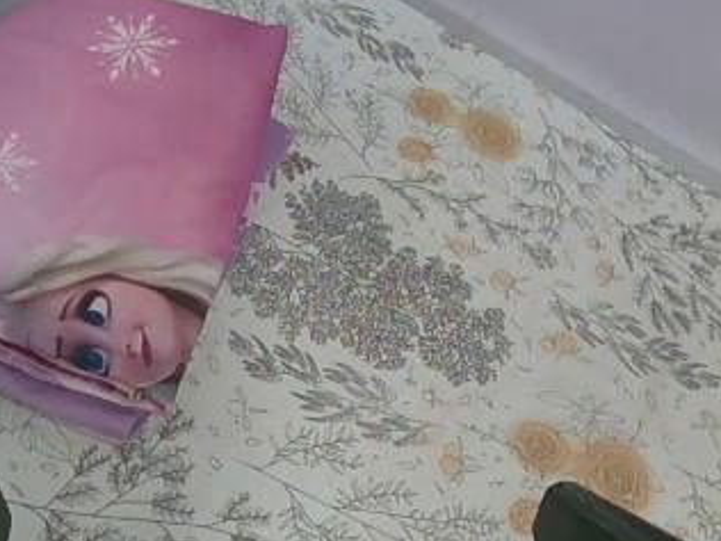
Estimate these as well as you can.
Looking at this photo, what's the depth of the folded pink printed cloth located at (x=35, y=176)? I need it in mm. Answer: Maybe 394 mm.
Compare the surface at (x=389, y=35) with the surface at (x=425, y=448): which one is closer to the camera? Answer: The surface at (x=425, y=448) is the nearer one.
What's the distance from my viewpoint to the surface at (x=206, y=170)? I need it in mm. Answer: It's roughly 423 mm from the lens.
Say how far the surface at (x=427, y=240) is from the folded pink printed cloth located at (x=35, y=176). I need it in mm. Answer: The distance is about 207 mm.
From where this photo was taken, how far away is the surface at (x=185, y=261)? I need it in mm. Answer: Approximately 406 mm.
